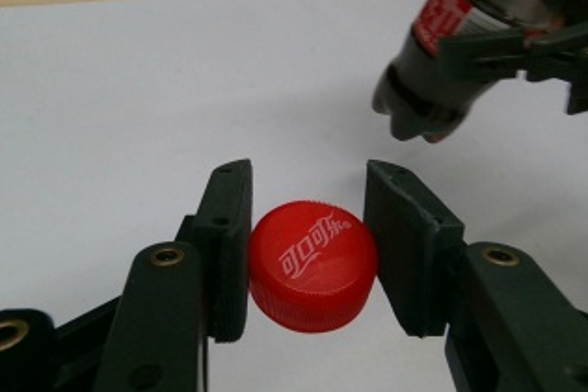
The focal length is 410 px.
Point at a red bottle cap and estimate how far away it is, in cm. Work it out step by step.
Pixel: (311, 268)
Endpoints: (313, 201), (313, 331)
Apparent size = 331 − 201 = 130 px
Physical size ≈ 3.0 cm
Distance = focal length × physical size / apparent size = 410 × 3.0 / 130 = 9.5 cm
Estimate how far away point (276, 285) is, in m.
0.09
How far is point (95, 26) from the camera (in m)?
0.35
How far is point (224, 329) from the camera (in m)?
0.08
